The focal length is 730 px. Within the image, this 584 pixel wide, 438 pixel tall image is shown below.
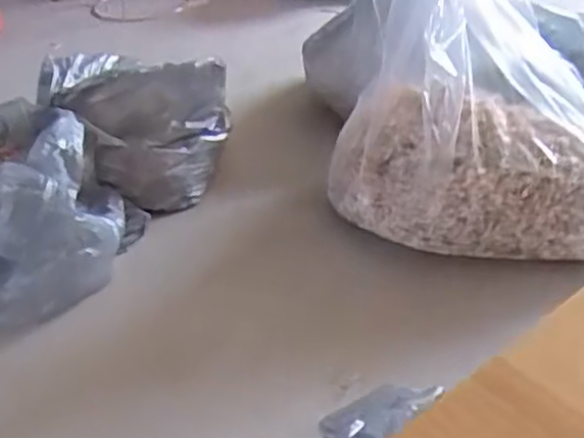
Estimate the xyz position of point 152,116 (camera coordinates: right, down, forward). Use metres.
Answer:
(-0.299, -0.219, 1.545)

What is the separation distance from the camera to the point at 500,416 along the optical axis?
422 millimetres

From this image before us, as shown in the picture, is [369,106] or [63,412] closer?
[63,412]

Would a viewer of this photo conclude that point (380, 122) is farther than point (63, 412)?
Yes

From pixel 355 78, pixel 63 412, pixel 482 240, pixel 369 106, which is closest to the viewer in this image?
pixel 63 412

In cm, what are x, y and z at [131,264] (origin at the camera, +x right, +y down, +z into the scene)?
(-29.9, 8.5, 134.5)

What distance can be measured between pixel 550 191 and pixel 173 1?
5.041 ft

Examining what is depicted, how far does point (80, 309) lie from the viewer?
48.31 inches

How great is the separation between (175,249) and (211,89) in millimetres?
331

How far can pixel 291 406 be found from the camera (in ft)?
3.579

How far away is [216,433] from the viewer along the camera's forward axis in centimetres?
109.0

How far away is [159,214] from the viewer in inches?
56.44

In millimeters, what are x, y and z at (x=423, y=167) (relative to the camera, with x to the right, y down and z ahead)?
(232, -91, 1291)

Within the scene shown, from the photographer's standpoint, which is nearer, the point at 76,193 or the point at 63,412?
the point at 63,412

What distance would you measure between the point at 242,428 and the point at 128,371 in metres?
0.224

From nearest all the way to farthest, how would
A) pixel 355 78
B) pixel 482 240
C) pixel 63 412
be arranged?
1. pixel 63 412
2. pixel 482 240
3. pixel 355 78

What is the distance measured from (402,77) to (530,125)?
0.565 metres

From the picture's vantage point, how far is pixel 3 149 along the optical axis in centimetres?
145.0

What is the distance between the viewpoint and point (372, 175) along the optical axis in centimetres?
132.7

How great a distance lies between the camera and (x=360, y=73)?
1611mm

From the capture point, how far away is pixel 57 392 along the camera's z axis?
115.6 centimetres

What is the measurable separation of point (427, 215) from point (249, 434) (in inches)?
18.49

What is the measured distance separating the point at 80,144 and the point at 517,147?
79.1cm
